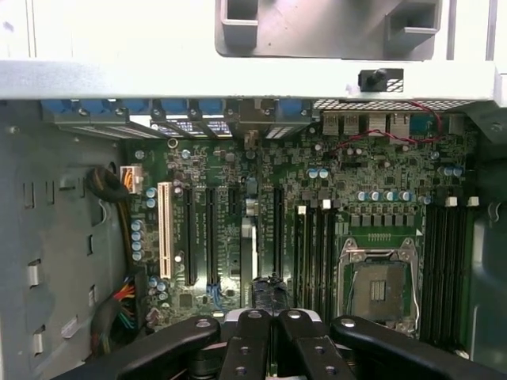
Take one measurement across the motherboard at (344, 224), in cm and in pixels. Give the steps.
Actual size ≈ 31.0 cm
Opposite edges: (131, 223), (466, 226)
Size in pixels = sqrt((466 - 131)^2 + (226 - 223)^2) = 335 px
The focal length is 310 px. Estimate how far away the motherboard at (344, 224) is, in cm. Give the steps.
Depth = focal length * actual size / size in pixels = 310 * 31.0 / 335 = 28.7 cm
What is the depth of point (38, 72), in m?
0.13
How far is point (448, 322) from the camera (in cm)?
30.0
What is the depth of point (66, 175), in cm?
19.7
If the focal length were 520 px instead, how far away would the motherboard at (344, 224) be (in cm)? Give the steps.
Depth = focal length * actual size / size in pixels = 520 * 31.0 / 335 = 48.1 cm
